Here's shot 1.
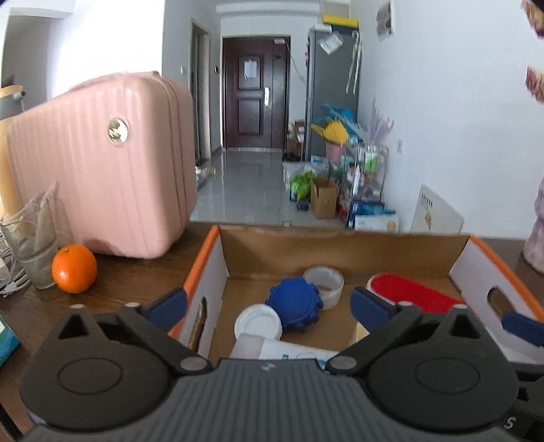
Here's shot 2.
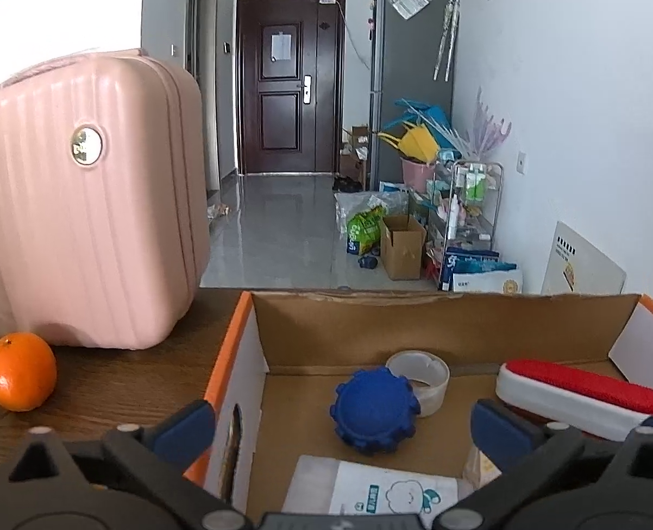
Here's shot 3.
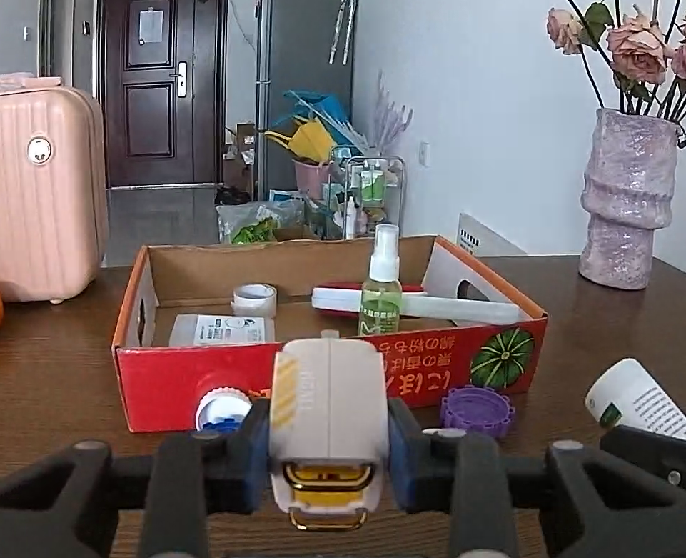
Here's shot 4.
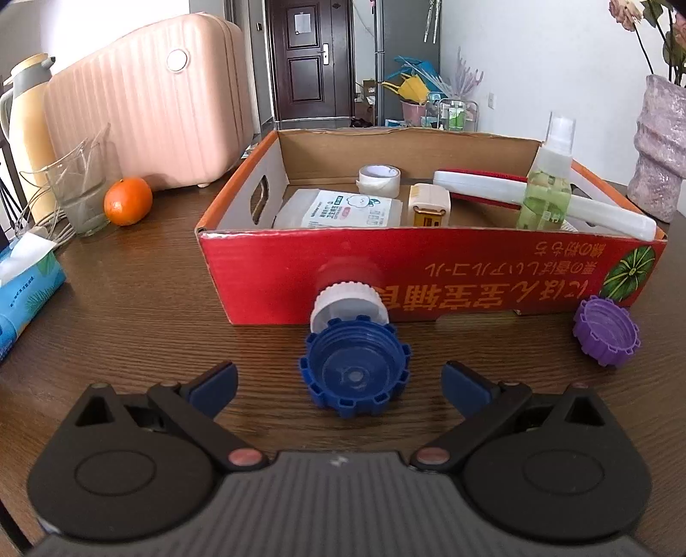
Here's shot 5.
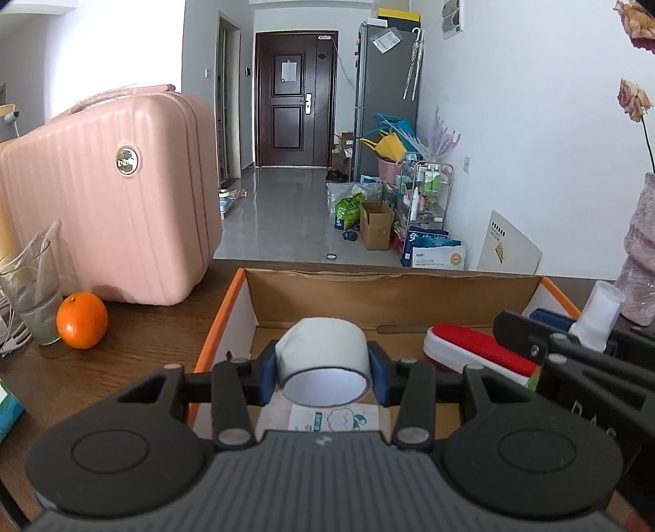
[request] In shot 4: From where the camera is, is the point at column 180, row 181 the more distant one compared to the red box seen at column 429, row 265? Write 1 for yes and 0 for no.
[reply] 1
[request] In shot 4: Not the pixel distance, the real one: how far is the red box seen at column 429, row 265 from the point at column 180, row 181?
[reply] Best guess: 13.9 inches.
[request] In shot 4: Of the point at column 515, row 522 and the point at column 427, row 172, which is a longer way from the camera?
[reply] The point at column 427, row 172, by depth.
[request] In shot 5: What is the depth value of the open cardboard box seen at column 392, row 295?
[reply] I'd say 11.6 inches.
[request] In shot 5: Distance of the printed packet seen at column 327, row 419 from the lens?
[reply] It's 6.9 inches away.
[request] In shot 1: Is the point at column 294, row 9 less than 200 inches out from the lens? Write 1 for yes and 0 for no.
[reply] 1
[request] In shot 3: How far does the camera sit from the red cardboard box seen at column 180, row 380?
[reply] 13.8 inches, roughly.
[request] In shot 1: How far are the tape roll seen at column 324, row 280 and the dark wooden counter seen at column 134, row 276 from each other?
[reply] The distance is about 9.3 inches.
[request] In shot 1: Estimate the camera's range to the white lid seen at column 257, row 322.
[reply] 8.3 inches.
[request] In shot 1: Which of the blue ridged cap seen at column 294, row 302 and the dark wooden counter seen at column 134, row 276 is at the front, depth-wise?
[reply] Going with the blue ridged cap.
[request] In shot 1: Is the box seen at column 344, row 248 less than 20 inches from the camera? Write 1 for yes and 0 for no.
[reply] 1
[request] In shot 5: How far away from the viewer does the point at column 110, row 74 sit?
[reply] Close to 70.9 inches.
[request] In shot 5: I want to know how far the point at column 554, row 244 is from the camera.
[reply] About 33.0 inches from the camera.
